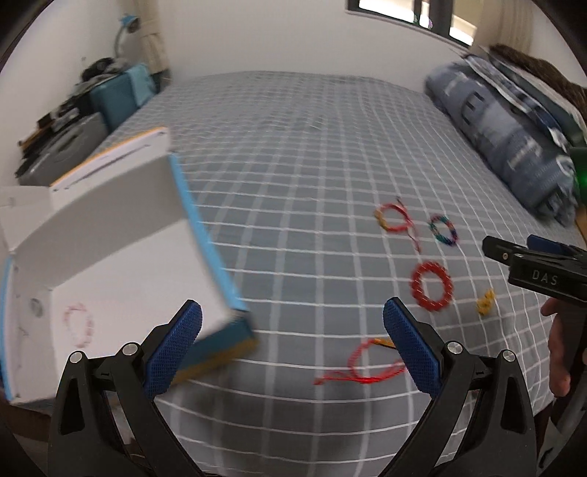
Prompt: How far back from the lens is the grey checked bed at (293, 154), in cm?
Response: The estimated depth of the grey checked bed at (293, 154) from the camera is 47.7 centimetres.

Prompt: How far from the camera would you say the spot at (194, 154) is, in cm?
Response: From the viewpoint of this photo, the spot at (194, 154) is 48.5 centimetres away.

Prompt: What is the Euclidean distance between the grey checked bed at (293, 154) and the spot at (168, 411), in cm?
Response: The segment joining the grey checked bed at (293, 154) and the spot at (168, 411) has a length of 50.8 centimetres.

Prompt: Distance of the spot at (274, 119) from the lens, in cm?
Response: The estimated depth of the spot at (274, 119) from the camera is 62.3 centimetres.

